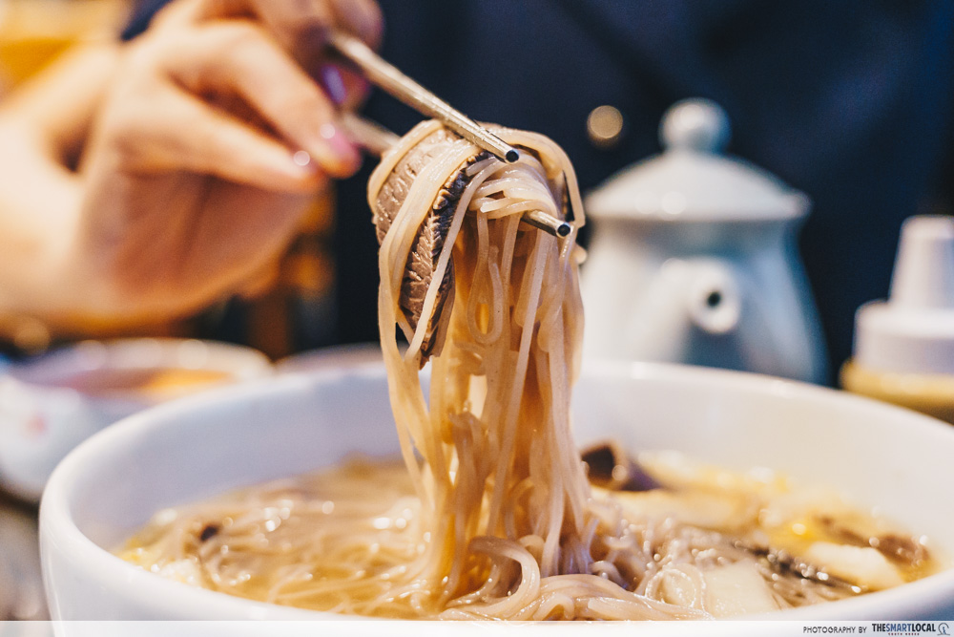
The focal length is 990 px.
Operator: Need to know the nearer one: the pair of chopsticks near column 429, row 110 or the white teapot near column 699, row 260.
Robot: the pair of chopsticks
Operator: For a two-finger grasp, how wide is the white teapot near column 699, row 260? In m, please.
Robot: 0.077 m
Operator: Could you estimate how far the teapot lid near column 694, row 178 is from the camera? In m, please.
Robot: 0.313 m
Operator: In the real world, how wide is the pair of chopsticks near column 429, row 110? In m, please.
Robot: 0.019 m
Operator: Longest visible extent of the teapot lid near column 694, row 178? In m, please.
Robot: 0.068 m
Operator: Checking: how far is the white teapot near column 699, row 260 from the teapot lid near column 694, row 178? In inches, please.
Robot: 1.2 in
